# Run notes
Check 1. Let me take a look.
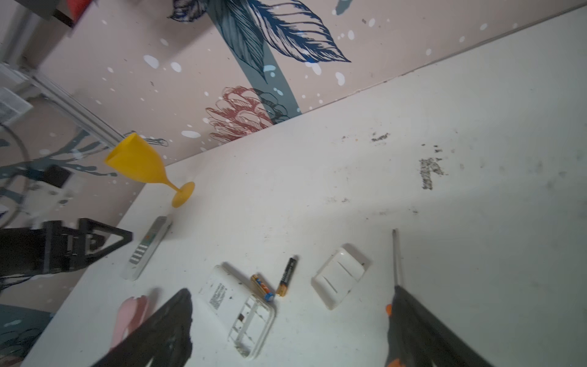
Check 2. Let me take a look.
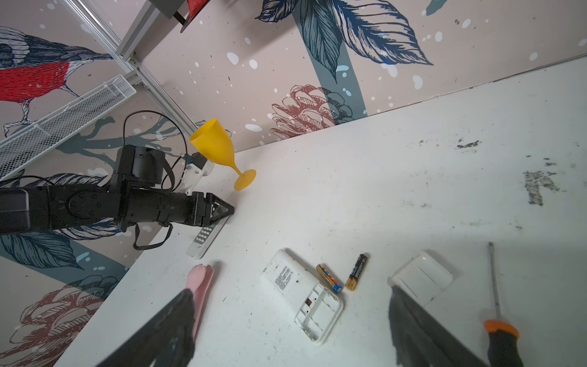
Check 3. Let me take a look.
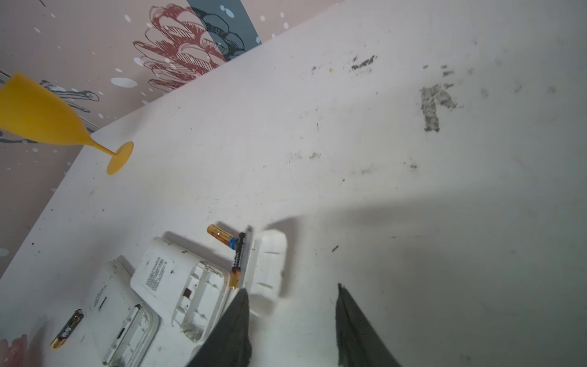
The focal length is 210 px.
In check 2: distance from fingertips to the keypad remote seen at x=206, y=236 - 42.9 cm
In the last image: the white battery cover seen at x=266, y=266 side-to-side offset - 2.0 cm to the left
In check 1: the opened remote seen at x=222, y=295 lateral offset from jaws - 9.0 cm to the left
